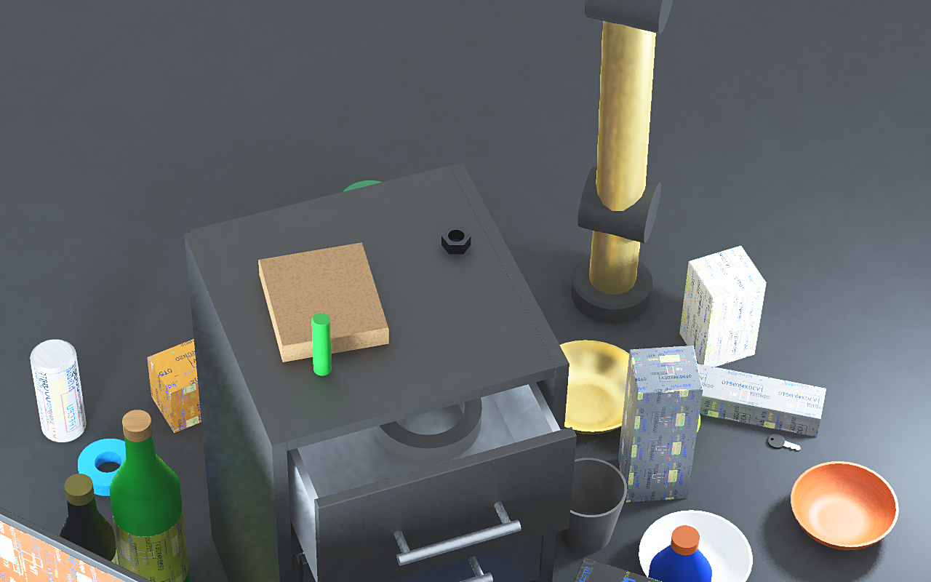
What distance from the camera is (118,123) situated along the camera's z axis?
3317 mm

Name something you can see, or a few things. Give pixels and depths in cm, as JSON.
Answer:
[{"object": "cup", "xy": [593, 505], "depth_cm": 287.5}]

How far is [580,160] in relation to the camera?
3.288 meters

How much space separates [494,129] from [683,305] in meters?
0.433

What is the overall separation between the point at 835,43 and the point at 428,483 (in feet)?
4.540

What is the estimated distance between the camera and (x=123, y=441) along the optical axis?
2.921 metres

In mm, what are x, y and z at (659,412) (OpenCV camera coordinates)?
(219, 138, 2782)

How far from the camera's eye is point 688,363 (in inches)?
109.64

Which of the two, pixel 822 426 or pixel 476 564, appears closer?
pixel 476 564

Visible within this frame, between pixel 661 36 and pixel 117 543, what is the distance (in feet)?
3.877

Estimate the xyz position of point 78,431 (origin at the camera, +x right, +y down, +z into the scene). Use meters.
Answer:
(-0.462, 0.168, 2.937)

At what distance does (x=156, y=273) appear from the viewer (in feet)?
10.276

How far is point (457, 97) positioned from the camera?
3.366m

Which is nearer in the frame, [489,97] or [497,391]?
[497,391]

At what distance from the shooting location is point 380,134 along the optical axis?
10.871 feet

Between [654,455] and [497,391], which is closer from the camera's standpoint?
[497,391]

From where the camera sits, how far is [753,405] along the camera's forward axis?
9.706ft

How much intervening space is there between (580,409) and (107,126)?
79.0 cm
